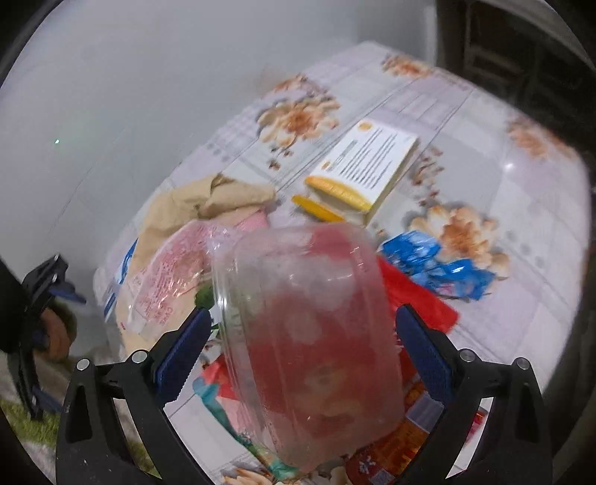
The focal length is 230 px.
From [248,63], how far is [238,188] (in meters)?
0.274

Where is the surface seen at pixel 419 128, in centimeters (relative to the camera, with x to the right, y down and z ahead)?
(14.5, -14.6, 23.3)

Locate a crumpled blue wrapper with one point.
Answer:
(436,265)

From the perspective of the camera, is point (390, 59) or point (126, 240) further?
point (390, 59)

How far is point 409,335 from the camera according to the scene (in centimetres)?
9.1

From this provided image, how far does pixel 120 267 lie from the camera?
0.255m

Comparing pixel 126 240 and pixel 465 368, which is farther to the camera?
pixel 126 240

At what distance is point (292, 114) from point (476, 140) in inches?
10.11

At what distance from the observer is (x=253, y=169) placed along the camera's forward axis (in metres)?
0.261

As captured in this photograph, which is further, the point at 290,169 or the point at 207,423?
the point at 290,169

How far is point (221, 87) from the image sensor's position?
0.978 ft

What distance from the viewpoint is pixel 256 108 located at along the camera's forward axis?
0.310 metres

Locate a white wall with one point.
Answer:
(111, 112)

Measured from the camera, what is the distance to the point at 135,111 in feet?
0.742

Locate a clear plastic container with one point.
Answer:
[309, 336]

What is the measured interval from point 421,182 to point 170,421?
0.362m

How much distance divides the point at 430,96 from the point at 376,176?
22.6 centimetres

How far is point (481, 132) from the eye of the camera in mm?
212

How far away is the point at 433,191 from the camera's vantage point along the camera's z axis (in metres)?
0.196

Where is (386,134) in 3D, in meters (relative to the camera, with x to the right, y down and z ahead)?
(0.085, -0.114, 0.207)
